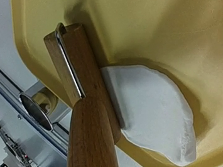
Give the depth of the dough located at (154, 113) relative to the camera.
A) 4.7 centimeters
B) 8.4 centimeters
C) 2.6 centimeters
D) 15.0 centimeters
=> D) 15.0 centimeters
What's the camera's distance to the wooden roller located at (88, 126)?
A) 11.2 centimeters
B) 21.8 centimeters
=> A) 11.2 centimeters
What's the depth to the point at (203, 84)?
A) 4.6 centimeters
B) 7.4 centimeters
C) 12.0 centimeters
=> C) 12.0 centimeters
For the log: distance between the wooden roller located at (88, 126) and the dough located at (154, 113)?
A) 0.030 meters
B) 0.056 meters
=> B) 0.056 meters
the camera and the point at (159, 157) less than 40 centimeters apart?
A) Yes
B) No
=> A) Yes
